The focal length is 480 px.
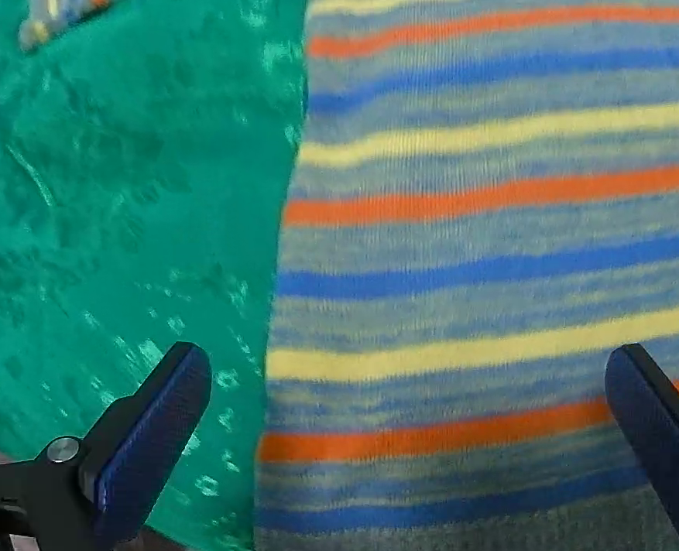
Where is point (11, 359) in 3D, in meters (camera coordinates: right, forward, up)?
(-0.157, 0.187, -0.045)

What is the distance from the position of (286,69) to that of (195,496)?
17.2cm

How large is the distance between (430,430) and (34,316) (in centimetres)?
17.8

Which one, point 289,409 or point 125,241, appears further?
point 125,241

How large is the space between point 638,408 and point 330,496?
93mm

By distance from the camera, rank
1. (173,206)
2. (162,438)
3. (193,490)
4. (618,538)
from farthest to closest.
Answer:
(173,206) > (193,490) > (618,538) > (162,438)

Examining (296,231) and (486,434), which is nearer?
(486,434)

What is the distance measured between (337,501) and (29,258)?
18.0 cm

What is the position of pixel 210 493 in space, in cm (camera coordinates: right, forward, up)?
(-4.6, 14.8, -7.5)

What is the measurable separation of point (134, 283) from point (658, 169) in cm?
20.2

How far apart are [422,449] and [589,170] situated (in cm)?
10.8

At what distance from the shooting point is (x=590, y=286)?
136mm

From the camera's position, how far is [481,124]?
16.1cm

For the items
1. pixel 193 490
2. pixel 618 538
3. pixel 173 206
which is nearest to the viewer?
pixel 618 538

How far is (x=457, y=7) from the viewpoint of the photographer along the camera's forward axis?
0.18 metres

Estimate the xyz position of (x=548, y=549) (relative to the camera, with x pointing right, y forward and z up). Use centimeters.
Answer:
(5.8, 11.7, -8.5)

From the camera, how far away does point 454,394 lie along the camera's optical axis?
0.14 meters

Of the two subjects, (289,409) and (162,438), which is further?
(289,409)

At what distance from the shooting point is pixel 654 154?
5.52 inches

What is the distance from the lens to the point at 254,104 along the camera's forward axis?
19.1cm

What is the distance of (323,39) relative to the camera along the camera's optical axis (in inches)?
7.52

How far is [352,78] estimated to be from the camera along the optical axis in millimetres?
181

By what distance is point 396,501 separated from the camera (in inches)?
5.28
